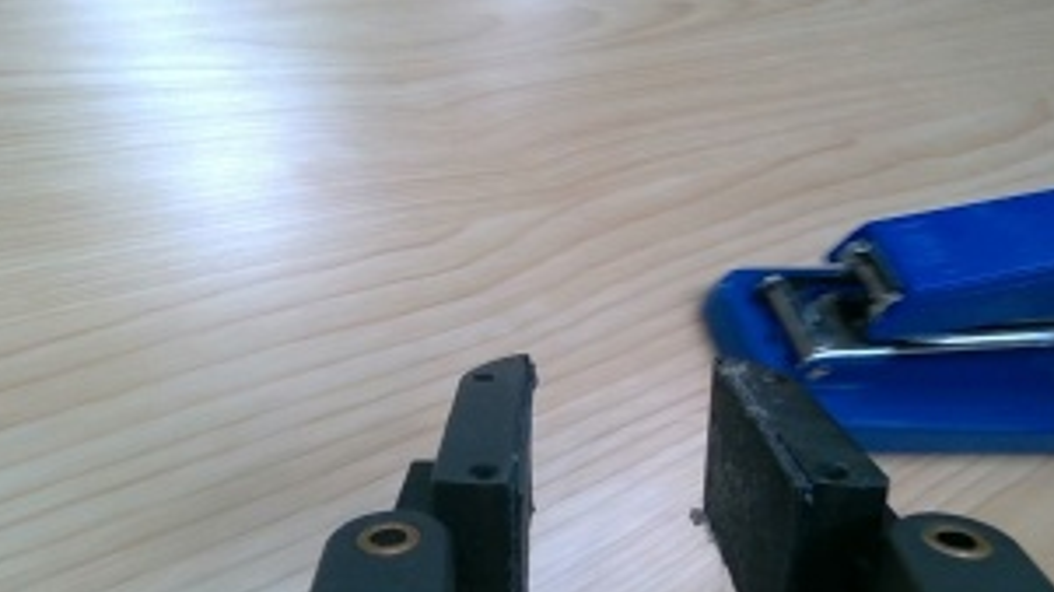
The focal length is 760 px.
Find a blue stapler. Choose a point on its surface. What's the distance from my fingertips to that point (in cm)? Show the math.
Where the fingertips would meet: at (615, 453), depth ≈ 11.2 cm
Blue stapler: at (982, 331), depth ≈ 16.7 cm
Forward = object depth − fingertip depth = 16.7 − 11.2 = 5.5 cm
Right of the fingertips ≈ 8.7 cm
Down from the fingertips ≈ -2.4 cm
Distance = √(forward² + right² + down²) = √(5.5² + 8.7² + (-2.4)²) = 10.6 cm
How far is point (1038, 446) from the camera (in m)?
0.178
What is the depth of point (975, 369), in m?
0.176
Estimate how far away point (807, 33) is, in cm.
31.3
